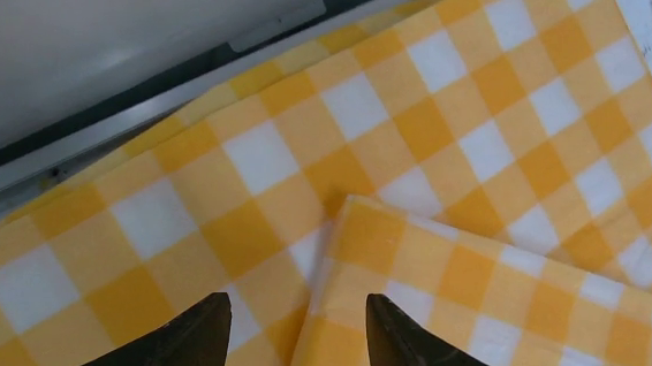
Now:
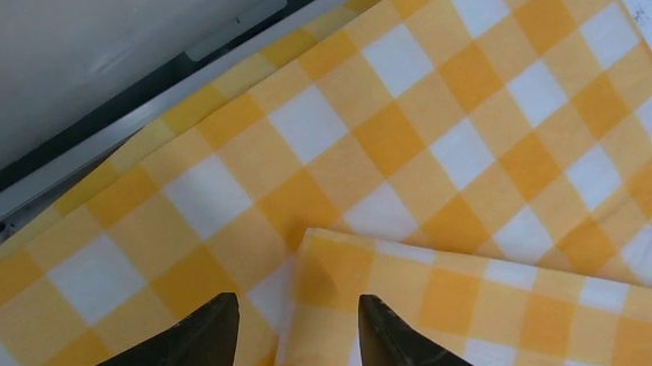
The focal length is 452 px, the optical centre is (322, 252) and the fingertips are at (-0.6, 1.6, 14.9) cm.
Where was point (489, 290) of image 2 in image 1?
[502, 272]
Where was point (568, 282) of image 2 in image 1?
[571, 275]
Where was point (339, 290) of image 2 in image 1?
[372, 252]
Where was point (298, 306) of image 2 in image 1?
[334, 262]
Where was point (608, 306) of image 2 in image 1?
[605, 302]
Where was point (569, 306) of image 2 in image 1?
[570, 297]
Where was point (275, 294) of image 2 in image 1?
[312, 251]
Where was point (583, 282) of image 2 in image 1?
[584, 277]
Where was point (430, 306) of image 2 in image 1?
[449, 279]
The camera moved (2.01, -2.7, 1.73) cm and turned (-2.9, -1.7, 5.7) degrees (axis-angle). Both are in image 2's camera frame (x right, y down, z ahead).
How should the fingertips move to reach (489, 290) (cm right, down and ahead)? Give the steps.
In image 1: (502, 272)
Lens distortion: small
Without the rotation = (502, 272) rotated by (2.9, 1.7, -5.7) degrees = (518, 230)
Disparity in y = 230 − 290 = -60 px
Pixels from centre = 230 − 252 = -22 px
Depth = (focal length × move down − pixels from centre × move ahead) ÷ disparity = (452 × (-2.7) − (-22) × 1.73) ÷ (-60) = (-1220.4 − (-38.06)) ÷ (-60) = -1182.34 ÷ (-60) = 19.7 cm
Right of the camera = (x − centre x) × depth ÷ focal length = (489 − 322) × 19.7 ÷ 452 = 7.3 cm
Down from the camera = (y − centre y) × depth ÷ focal length = (290 − 252) × 19.7 ÷ 452 = 1.7 cm
Offset = (right, down, depth) − fingertips = (7.3, 1.7, 19.7) − (-0.6, 1.6, 14.9) = (7.9, 0.1, 4.8) cm
Between the fingers? no
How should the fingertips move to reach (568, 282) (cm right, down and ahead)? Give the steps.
In image 1: (571, 275)
Lens distortion: small
Without the rotation = (571, 275) rotated by (2.9, 1.7, -5.7) degrees = (589, 226)
Disparity in y = 226 − 282 = -56 px
Pixels from centre = 226 − 252 = -26 px
Depth = (focal length × move down − pixels from centre × move ahead) ÷ disparity = (452 × (-2.7) − (-26) × 1.73) ÷ (-56) = (-1220.4 − (-44.98)) ÷ (-56) = -1175.42 ÷ (-56) = 21.0 cm
Right of the camera = (x − centre x) × depth ÷ focal length = (568 − 322) × 21.0 ÷ 452 = 11.4 cm
Down from the camera = (y − centre y) × depth ÷ focal length = (282 − 252) × 21.0 ÷ 452 = 1.4 cm
Offset = (right, down, depth) − fingertips = (11.4, 1.4, 21.0) − (-0.6, 1.6, 14.9) = (12.0, -0.2, 6.1) cm
Between the fingers? no
